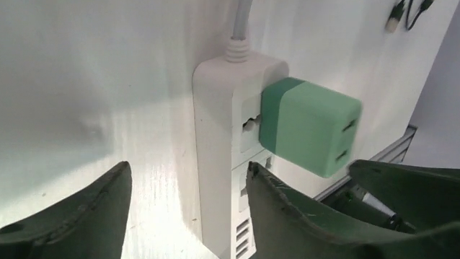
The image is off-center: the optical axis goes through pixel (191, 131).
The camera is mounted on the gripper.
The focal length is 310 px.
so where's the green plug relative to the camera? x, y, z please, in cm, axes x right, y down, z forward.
5.8, -0.8, 15.2

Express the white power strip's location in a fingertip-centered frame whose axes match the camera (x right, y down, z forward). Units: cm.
2.1, -4.2, 0.9

